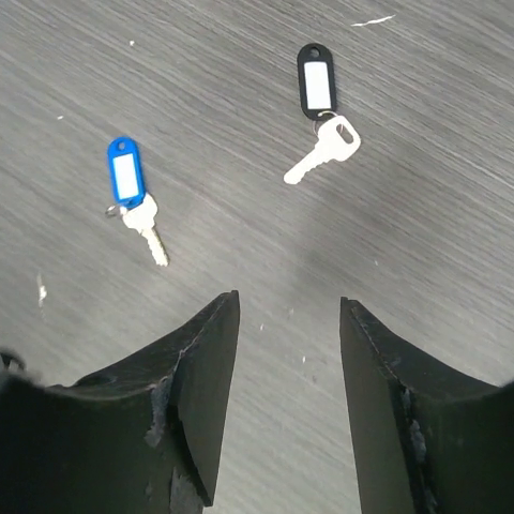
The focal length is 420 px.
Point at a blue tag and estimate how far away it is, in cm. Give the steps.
Location: (123, 152)
Endpoints: (119, 137), (132, 207)
Apparent size = √((132 − 119)² + (207 − 137)²) = 71 px
Real size ≈ 4.9 cm
Depth = focal length × real size / apparent size = 420 × 4.9 / 71 = 29.0 cm
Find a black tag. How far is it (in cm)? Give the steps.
Location: (316, 63)
Endpoints: (313, 43), (320, 119)
Apparent size = √((320 − 313)² + (119 − 43)²) = 76 px
Real size ≈ 4.7 cm
Depth = focal length × real size / apparent size = 420 × 4.7 / 76 = 26.0 cm
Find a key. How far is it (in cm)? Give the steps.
Location: (332, 147)
Endpoints: (285, 181), (352, 128)
Apparent size = √((352 − 285)² + (181 − 128)²) = 85 px
Real size ≈ 5.2 cm
Depth = focal length × real size / apparent size = 420 × 5.2 / 85 = 25.7 cm
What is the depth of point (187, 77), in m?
0.272
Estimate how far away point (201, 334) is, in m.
0.104
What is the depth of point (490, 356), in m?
0.252
